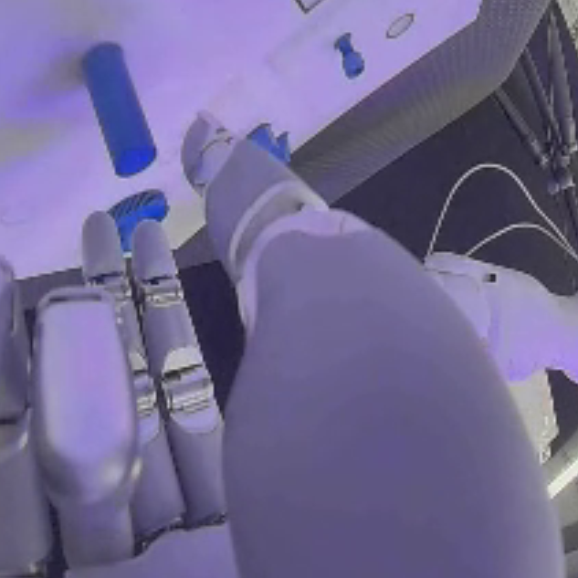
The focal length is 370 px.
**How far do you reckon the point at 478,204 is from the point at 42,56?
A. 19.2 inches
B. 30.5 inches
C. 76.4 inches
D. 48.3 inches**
B.

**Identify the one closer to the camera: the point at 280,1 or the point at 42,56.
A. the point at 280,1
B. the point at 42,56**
B.

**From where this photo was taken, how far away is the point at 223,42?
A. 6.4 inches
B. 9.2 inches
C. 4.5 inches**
A.

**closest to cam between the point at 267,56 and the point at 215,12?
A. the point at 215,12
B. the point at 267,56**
A.

